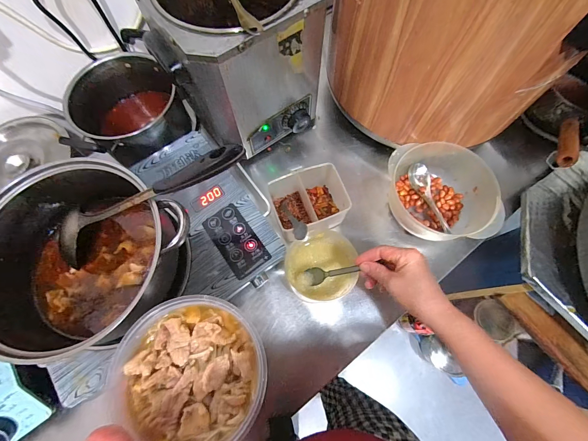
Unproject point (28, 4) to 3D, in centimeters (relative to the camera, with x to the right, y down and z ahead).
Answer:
(-38.6, -31.4, 41.8)

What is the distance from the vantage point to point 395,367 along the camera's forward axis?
1.252 metres

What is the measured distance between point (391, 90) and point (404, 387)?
4.097 feet

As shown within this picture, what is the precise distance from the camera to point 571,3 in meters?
0.269

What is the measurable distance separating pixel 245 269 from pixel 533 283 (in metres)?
0.458

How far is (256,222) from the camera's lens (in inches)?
17.90

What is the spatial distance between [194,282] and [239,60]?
1.337ft

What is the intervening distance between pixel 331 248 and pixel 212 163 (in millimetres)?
261

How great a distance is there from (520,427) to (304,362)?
0.264 meters

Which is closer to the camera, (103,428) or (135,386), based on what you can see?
(103,428)

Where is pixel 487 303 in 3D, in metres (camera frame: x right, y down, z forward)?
(0.528, 0.226, 0.783)

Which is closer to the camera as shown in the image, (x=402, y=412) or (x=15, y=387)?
(x=15, y=387)

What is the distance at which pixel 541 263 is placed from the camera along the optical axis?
0.469 meters

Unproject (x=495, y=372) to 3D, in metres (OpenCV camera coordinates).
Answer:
(0.208, 0.157, 0.296)

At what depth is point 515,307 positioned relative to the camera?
1.989ft

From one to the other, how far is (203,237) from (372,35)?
1.217 ft

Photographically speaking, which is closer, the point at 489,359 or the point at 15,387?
the point at 489,359

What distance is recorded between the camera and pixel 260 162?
0.577 metres

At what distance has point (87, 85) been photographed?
517 millimetres

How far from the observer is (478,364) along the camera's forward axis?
0.307 m

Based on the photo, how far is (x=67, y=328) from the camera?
389 mm

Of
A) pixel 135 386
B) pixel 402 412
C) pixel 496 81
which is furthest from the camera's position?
pixel 402 412

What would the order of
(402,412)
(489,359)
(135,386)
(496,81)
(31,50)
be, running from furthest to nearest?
(402,412)
(31,50)
(496,81)
(489,359)
(135,386)
